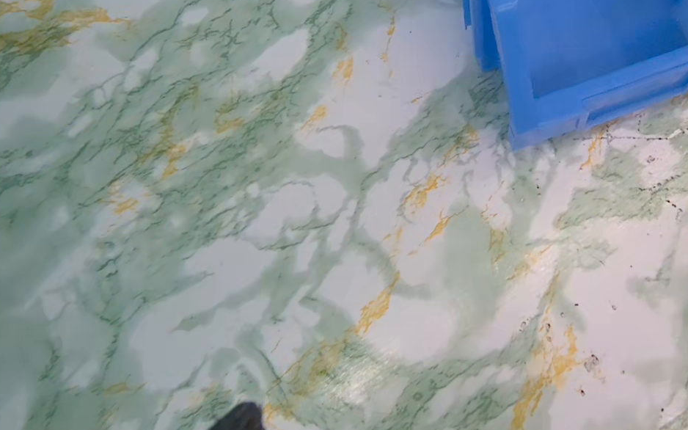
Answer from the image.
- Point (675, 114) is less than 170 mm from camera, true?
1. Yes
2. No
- 2
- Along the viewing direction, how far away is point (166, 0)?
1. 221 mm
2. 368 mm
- 2
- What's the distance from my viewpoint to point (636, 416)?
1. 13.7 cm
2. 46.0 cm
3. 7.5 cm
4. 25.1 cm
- 4
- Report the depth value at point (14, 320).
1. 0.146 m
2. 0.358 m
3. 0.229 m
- 2
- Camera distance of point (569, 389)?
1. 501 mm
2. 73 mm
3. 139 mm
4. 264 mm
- 4
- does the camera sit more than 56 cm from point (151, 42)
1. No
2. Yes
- 1
